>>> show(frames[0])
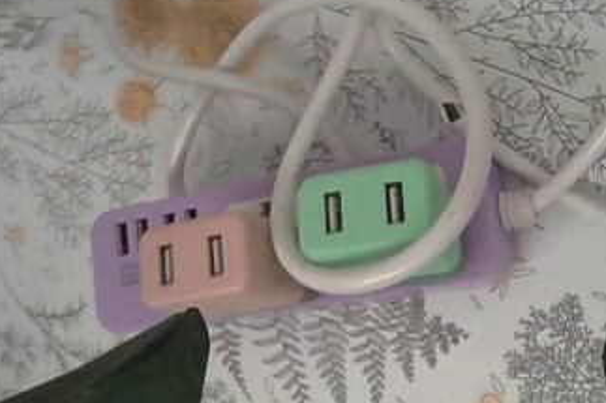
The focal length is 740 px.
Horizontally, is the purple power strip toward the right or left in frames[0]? left
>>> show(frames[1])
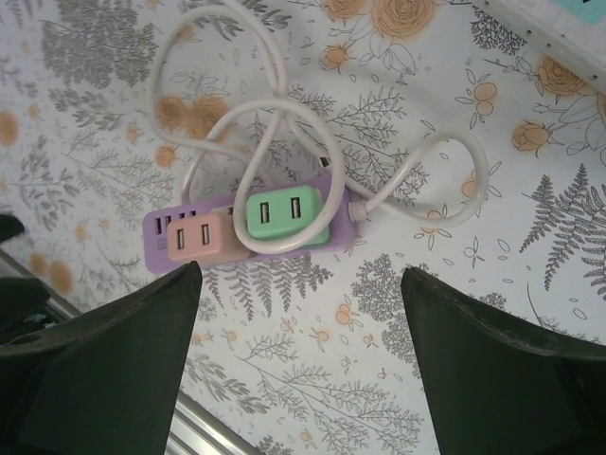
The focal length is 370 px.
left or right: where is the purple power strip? left
